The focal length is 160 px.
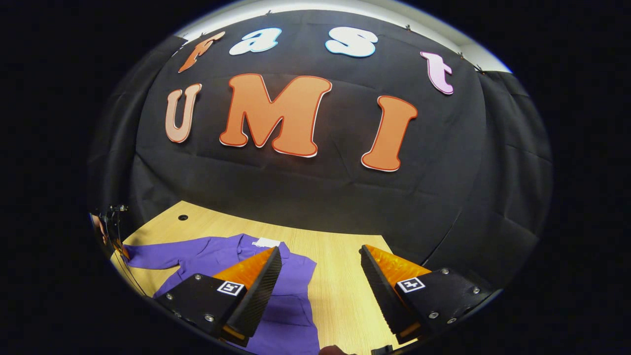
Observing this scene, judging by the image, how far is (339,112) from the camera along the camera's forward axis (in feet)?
1.473

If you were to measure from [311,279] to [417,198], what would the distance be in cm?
56.6

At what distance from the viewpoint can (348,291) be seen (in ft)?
1.206

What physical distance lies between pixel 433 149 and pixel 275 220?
763 mm

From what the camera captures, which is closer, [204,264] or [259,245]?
[204,264]

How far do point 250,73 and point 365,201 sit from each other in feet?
2.311

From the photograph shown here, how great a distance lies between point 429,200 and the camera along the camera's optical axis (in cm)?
59.5

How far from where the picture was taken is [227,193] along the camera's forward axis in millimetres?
606

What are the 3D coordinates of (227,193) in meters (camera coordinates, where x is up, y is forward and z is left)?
(-0.057, 0.607, 0.387)

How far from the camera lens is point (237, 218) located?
2.212 ft

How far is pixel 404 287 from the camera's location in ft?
0.196

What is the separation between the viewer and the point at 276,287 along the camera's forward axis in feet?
1.077

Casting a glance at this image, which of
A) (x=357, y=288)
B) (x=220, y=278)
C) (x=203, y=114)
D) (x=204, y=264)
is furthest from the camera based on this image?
(x=203, y=114)

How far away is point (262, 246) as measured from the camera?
51.2cm

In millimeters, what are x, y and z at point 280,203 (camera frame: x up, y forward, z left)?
(-99, 625, 146)

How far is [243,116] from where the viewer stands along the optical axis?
450 millimetres

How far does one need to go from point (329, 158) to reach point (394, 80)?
0.406m

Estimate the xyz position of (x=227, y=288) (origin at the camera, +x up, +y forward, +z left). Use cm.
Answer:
(-7.2, 6.1, 5.3)

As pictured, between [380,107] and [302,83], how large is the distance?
0.870 ft

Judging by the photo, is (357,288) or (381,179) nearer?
(357,288)

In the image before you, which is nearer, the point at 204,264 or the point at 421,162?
the point at 204,264

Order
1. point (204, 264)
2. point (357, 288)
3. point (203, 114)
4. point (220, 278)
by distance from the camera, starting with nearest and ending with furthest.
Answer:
1. point (220, 278)
2. point (204, 264)
3. point (357, 288)
4. point (203, 114)

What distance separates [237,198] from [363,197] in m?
0.528
